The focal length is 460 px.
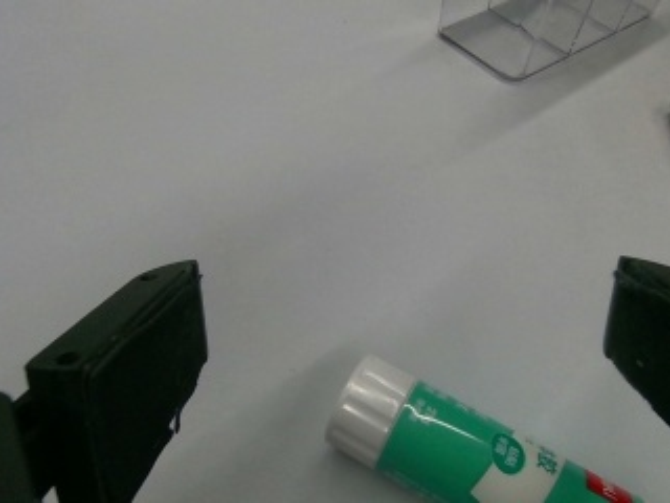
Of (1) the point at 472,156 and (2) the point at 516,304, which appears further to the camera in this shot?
(1) the point at 472,156

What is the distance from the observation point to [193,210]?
179 millimetres

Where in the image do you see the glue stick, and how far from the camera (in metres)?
(459, 441), 0.103 metres

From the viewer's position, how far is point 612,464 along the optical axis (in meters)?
0.122

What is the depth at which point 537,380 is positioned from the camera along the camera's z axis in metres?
0.137

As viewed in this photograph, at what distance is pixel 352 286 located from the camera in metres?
0.158

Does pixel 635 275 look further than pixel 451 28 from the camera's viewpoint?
No

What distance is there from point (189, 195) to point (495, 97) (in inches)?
5.87

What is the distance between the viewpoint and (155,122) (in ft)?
0.686

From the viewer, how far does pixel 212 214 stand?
178 millimetres

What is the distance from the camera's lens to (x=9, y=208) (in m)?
0.182

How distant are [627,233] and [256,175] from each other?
0.148 m

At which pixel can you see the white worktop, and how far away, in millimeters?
[229,158], 195 millimeters

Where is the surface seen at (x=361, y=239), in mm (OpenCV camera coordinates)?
(10, -4, 169)

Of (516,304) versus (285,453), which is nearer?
(285,453)

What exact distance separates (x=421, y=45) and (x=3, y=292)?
220 mm

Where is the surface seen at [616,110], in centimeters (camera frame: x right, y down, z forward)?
(13.5, -6.8, 21.0)

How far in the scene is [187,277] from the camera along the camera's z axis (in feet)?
0.277

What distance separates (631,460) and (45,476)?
140 millimetres
